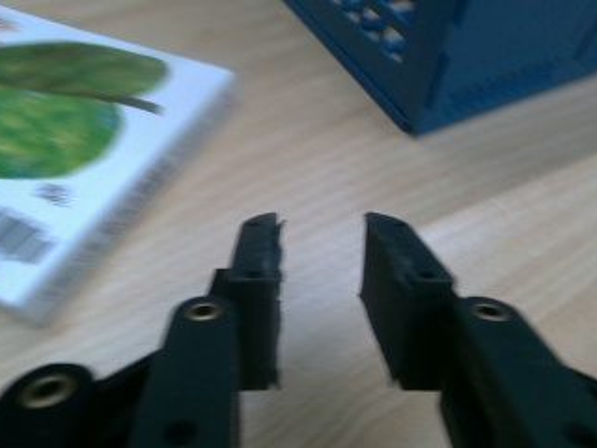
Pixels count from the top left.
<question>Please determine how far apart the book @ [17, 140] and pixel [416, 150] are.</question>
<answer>Around 0.166 m.</answer>
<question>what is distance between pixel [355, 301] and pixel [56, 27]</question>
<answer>Estimated: 0.207 m.</answer>
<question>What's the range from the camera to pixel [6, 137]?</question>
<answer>It's roughly 0.158 m from the lens.</answer>
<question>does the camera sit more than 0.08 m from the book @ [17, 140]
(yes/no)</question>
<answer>Yes</answer>
